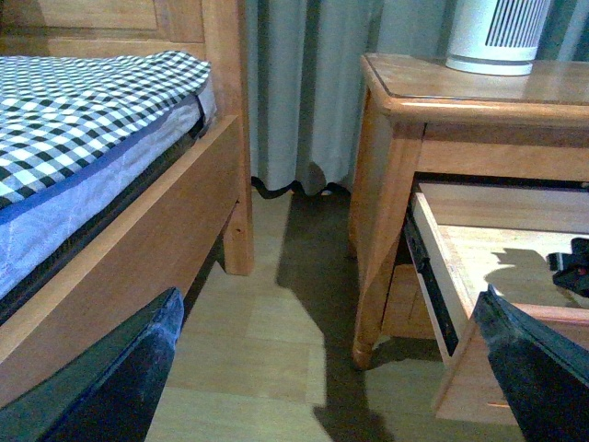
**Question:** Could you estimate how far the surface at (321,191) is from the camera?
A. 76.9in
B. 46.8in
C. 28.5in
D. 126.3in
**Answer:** B. 46.8in

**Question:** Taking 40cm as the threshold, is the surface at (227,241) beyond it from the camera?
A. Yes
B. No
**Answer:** A. Yes

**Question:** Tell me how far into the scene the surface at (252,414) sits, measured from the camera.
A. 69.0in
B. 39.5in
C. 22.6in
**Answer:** C. 22.6in

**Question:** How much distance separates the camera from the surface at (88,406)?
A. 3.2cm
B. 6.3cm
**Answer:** B. 6.3cm

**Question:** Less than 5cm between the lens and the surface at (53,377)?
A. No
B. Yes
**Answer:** A. No

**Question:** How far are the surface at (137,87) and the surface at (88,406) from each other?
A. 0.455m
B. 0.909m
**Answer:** A. 0.455m

